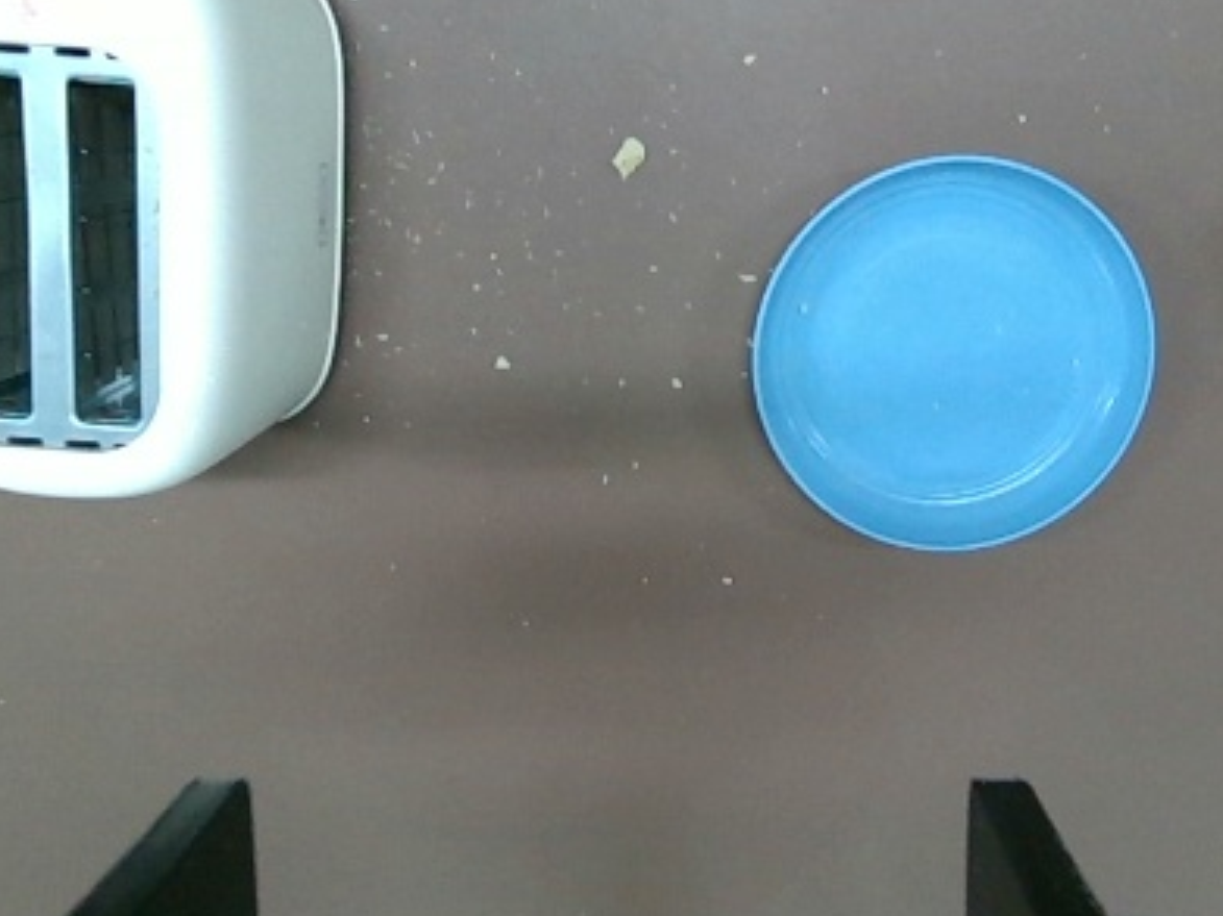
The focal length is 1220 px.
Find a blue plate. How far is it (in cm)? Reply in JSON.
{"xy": [955, 320], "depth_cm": 61.3}
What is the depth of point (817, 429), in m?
0.621
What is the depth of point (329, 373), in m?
0.622
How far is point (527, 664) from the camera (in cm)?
65.4
